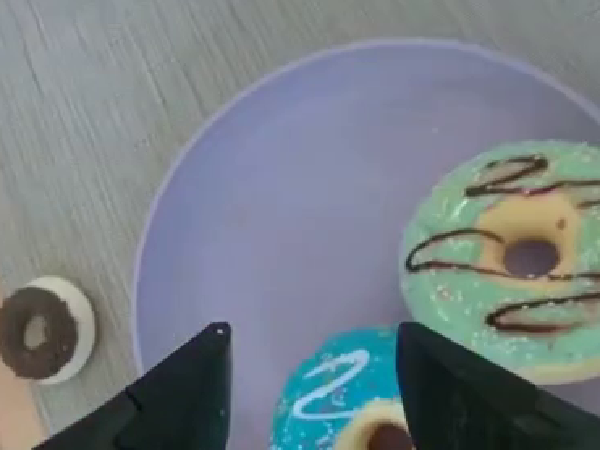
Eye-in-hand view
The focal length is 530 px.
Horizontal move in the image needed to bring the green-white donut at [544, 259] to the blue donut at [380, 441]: left.
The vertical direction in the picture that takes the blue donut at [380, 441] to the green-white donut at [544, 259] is up.
